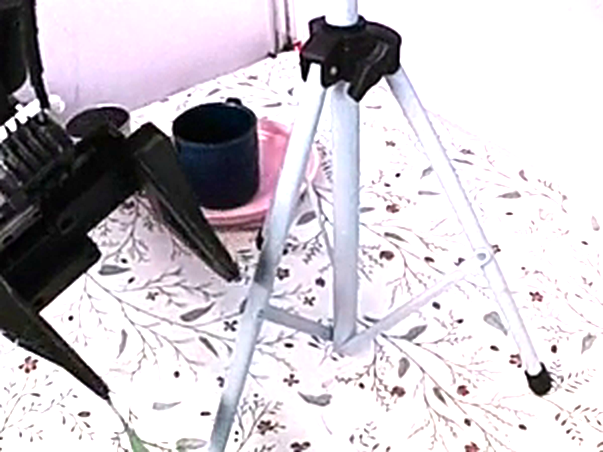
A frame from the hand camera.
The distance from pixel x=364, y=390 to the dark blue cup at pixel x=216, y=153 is 27.9 centimeters.
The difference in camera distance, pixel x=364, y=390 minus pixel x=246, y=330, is 12.4 centimeters.
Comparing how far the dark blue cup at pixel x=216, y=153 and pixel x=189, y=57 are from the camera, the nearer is the dark blue cup at pixel x=216, y=153.
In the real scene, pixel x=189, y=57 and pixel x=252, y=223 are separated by 42.2 centimeters, point to point.
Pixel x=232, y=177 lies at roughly 70.3 centimeters from the camera.
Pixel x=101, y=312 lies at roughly 61.8 centimeters from the camera.
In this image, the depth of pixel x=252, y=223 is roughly 70.6 centimeters.
